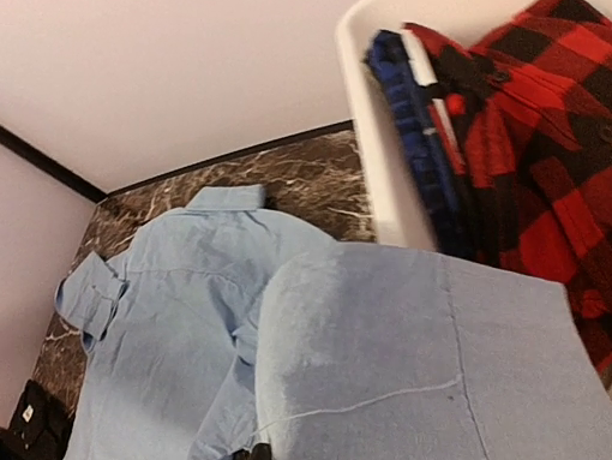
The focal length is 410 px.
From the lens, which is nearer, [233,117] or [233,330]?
[233,330]

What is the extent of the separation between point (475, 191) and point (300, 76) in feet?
1.15

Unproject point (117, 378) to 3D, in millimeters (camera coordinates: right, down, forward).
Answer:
(-270, 213, 520)

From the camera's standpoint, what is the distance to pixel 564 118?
218 mm

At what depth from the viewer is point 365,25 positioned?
0.979ft

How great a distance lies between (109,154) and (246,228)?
1.454 ft

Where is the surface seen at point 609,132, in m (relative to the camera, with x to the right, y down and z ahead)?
(0.185, -0.060, 0.200)

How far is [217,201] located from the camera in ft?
1.81

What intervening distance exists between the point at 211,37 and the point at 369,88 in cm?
29.5

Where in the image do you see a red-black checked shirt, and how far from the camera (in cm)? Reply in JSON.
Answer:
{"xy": [547, 165], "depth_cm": 21.5}

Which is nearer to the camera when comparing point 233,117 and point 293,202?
point 293,202

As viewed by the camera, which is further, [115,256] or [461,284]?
[115,256]

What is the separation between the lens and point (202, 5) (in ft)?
1.34

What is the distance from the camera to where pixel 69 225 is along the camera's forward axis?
0.88 m

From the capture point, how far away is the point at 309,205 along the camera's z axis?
0.47 metres

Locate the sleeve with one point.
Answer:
(427, 381)

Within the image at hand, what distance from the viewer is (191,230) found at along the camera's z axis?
1.810 feet

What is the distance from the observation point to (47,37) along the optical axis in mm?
475

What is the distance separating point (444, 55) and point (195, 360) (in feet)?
1.33
